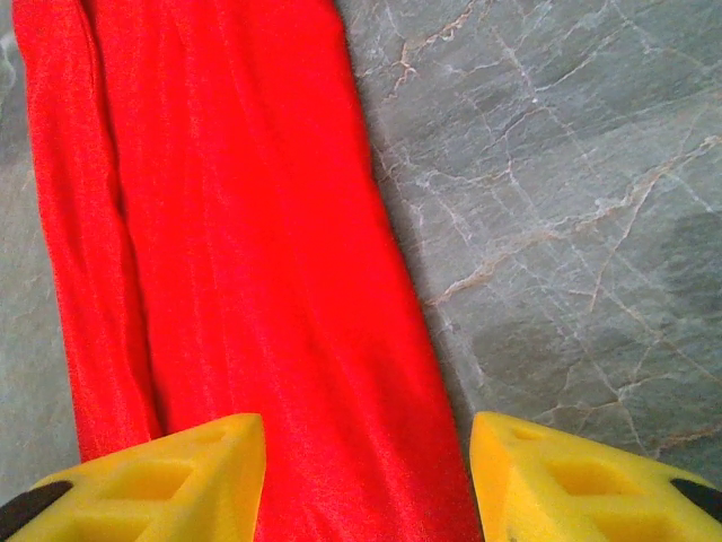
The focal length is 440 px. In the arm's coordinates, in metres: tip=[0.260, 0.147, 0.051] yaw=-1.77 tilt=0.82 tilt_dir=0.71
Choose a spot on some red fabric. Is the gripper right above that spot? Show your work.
Red fabric: pixel (231, 279)
Spot straight below the gripper: (448, 398)
Gap right in the image ≈ -0.090 m
Gap up in the image ≈ 0.031 m
Image right, in the arm's axes = (cos(yaw), sin(yaw)) = (cos(-1.77), sin(-1.77)) = (-0.198, -0.980)
Image up, in the arm's axes = (-sin(yaw), cos(yaw)) = (0.980, -0.198)
Move = gap right · image right + gap up · image up = -0.090 · (-0.198, -0.980) + 0.031 · (0.980, -0.198) = (0.048, 0.082) m
New position = tip + move = (0.260, 0.147) + (0.048, 0.082) = (0.308, 0.229) m
Distance to move = √(0.048² + 0.082²) = 0.095 m
Lined up (within 0.02 m)? 0.095 ≥ 0.02, so no
